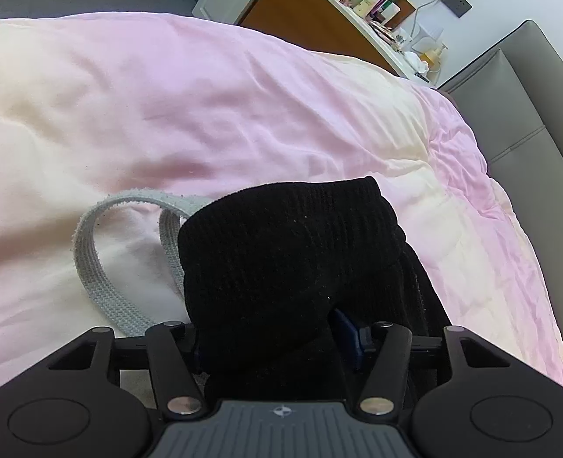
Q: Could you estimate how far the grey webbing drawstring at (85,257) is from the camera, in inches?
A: 5 inches
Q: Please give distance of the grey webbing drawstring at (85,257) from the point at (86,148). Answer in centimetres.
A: 6 centimetres
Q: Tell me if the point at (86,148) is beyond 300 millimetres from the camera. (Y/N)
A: N
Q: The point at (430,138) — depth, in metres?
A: 0.51 metres
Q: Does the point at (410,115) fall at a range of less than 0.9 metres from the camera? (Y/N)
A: Y
